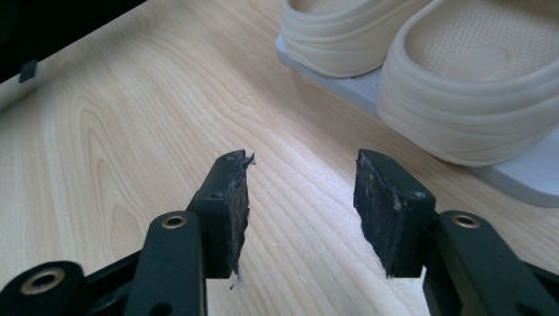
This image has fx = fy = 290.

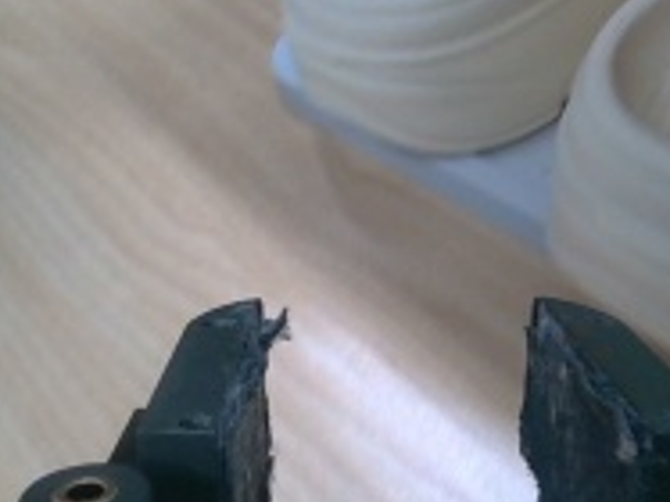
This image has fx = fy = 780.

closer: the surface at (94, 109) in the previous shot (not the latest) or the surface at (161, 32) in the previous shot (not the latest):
the surface at (94, 109) in the previous shot (not the latest)
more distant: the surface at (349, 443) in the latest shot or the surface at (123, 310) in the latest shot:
the surface at (123, 310) in the latest shot
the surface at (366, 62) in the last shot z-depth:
0.205 m
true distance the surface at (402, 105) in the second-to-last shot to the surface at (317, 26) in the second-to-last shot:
0.083 m
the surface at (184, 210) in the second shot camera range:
0.252 m
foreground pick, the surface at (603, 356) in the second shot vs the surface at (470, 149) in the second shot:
the surface at (603, 356) in the second shot
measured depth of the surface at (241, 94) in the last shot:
0.284 m
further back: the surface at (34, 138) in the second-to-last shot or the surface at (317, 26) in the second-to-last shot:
the surface at (34, 138) in the second-to-last shot
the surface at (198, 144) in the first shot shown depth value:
0.232 m
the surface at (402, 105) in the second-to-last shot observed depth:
0.145 m
